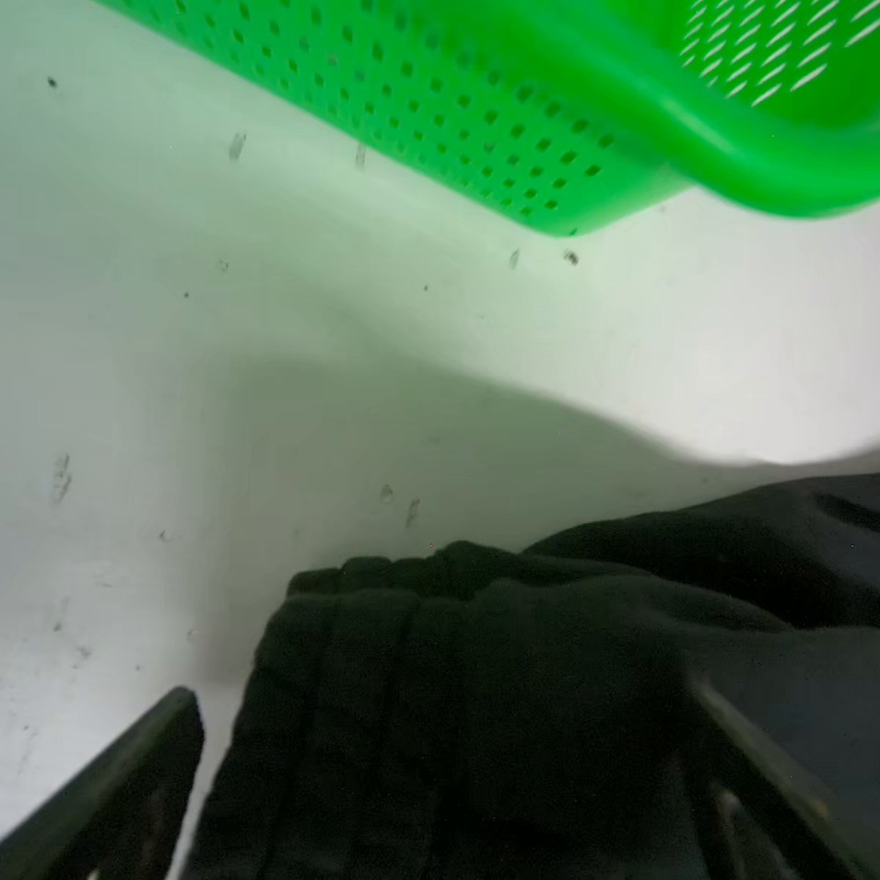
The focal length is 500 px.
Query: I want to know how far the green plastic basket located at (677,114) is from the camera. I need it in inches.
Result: 3.3
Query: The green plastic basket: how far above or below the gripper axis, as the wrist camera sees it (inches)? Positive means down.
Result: -3.7
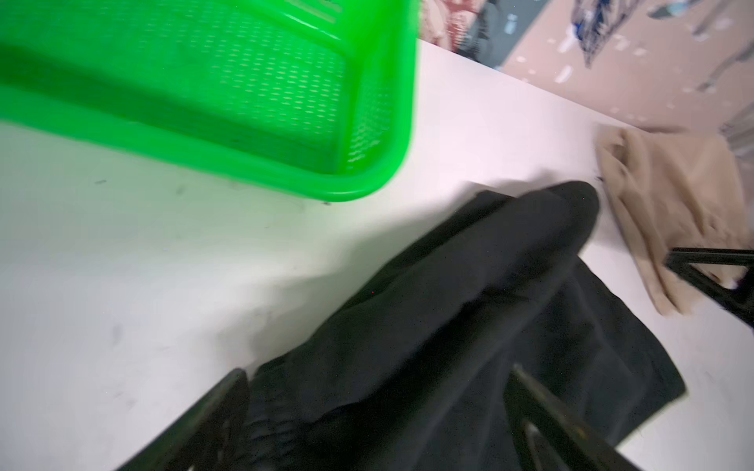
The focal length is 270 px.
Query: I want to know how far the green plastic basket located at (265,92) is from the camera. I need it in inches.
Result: 10.5
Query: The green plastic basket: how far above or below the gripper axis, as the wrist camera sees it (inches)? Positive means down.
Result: -3.3
